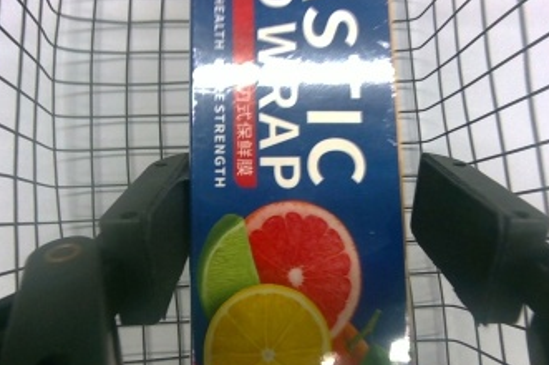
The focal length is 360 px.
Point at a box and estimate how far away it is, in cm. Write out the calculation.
Location: (297, 264)
Edge pixels: (193, 188), (398, 188)
Size in the image = 398 - 193 = 205 px
True size ≈ 4.3 cm
Distance from the camera = focal length × true size / size in the image = 360 × 4.3 / 205 = 7.6 cm
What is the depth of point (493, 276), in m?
0.074
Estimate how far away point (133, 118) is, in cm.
14.0
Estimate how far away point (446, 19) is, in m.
0.157
